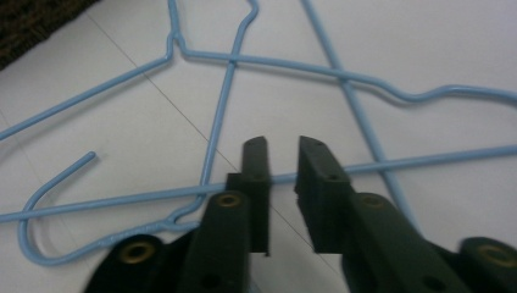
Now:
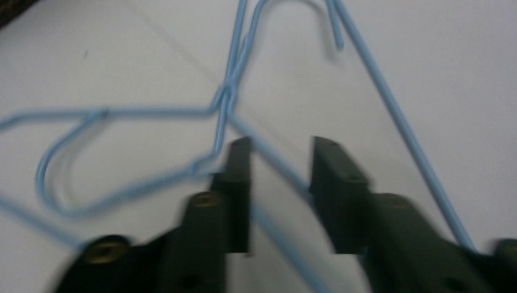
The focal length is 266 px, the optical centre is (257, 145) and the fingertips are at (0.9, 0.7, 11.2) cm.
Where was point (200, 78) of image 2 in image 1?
[184, 123]
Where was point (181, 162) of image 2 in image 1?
[161, 217]
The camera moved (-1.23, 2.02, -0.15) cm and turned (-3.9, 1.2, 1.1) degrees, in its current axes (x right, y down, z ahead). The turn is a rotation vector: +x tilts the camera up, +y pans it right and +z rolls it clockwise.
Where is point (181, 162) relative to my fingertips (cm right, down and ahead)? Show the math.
In image 1: (161, 217)
Lens distortion: small
With the camera's turn undone = (161, 217) rotated by (3.9, -1.2, -1.1) degrees = (157, 200)
Disparity in y = 200 - 162 = 38 px
Pixels from centre = 200 - 145 = 55 px
Depth = (focal length · move down - pixels from centre · move ahead) / disparity = (266 · 2.02 - 55 · (-0.15)) / 38 = (537.32 - (-8.25)) / 38 = 545.57 / 38 = 14.4 cm
Right of the camera = (x - centre x) · depth / focal length = (181 - 257) · 14.4 / 266 = -4.1 cm
Down from the camera = (y - centre y) · depth / focal length = (162 - 145) · 14.4 / 266 = 0.9 cm
Offset = (right, down, depth) - fingertips = (-4.1, 0.9, 14.4) - (0.9, 0.7, 11.2) = (-5.0, 0.2, 3.2) cm
Is that point where the fingertips would close? no
